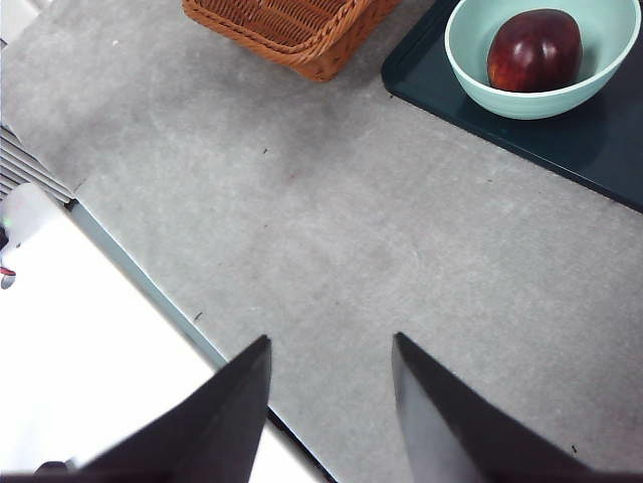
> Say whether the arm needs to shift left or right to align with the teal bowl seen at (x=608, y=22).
Right
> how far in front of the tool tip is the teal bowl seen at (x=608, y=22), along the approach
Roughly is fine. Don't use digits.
Twenty-four centimetres
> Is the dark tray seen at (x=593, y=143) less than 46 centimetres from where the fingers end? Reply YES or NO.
YES
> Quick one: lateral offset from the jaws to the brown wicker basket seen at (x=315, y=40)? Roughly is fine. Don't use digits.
Left by one centimetre
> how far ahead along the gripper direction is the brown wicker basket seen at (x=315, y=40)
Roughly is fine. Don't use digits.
Twenty-nine centimetres
